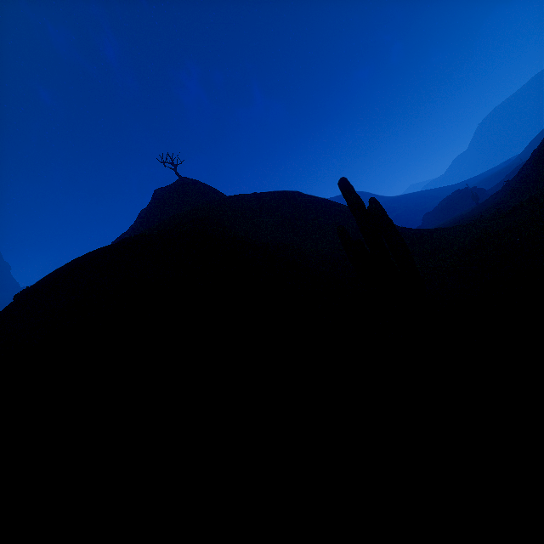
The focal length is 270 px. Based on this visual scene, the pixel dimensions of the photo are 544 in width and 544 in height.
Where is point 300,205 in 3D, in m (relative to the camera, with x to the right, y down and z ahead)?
(2.76, -6.47, 26.36)

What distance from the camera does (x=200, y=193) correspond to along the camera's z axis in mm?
31031

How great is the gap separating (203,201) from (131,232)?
8.96 meters

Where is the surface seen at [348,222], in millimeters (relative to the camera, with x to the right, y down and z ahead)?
(6801, -4396, 24047)

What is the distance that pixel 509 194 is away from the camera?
85.7ft

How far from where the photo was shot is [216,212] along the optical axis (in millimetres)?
19906

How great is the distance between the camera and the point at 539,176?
22172 mm

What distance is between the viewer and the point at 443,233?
1998 cm

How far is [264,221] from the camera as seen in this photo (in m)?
23.1

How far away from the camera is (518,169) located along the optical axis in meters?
63.9

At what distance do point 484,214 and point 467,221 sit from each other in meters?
2.40

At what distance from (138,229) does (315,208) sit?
19.7 metres

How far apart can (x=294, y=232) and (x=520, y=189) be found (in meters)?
20.2

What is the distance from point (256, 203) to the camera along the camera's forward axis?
2508cm

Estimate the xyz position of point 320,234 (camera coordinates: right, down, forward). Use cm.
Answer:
(414, -320, 2303)

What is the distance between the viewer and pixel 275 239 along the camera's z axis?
835 inches
